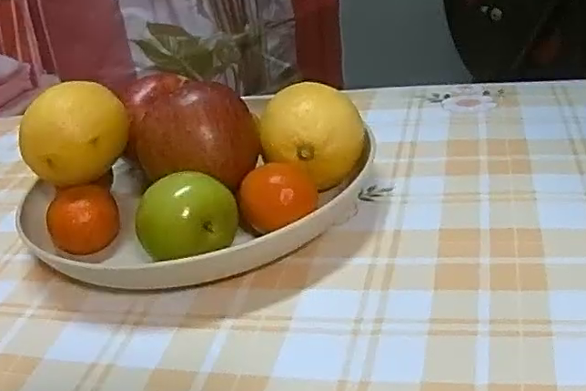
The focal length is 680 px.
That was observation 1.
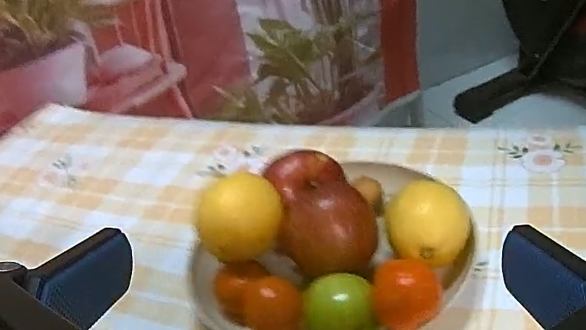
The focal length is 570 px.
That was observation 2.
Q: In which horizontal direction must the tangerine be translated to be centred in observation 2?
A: left
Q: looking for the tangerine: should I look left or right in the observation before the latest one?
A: left
